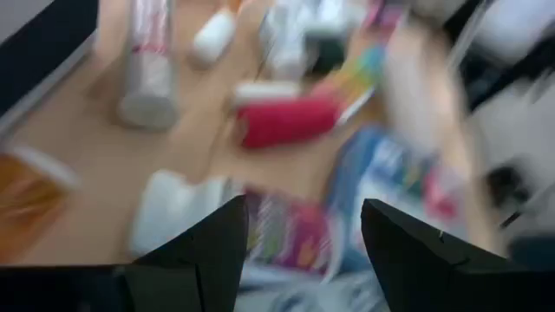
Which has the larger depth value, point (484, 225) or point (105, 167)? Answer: Point (484, 225) is more distant.
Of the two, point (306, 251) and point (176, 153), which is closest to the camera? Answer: Point (306, 251) is closer to the camera.
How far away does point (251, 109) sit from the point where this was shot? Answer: Point (251, 109) sits about 25.6 cm away.
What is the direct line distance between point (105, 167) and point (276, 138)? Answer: Around 14.7 cm, point to point.
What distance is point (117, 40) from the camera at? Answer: The camera is 26.0 cm from point (117, 40).
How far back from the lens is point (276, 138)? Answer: 27.7 cm.
